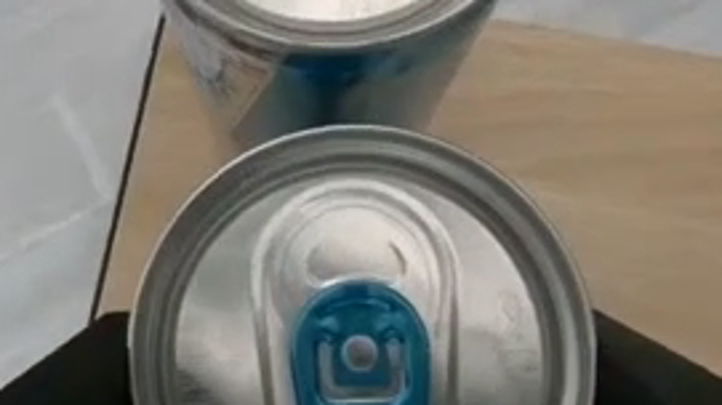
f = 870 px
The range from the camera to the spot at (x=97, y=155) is 27 cm.
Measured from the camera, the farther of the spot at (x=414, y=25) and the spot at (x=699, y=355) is the spot at (x=699, y=355).
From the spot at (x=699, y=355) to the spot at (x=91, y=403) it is 19 cm.
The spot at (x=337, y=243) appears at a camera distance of 9 cm.
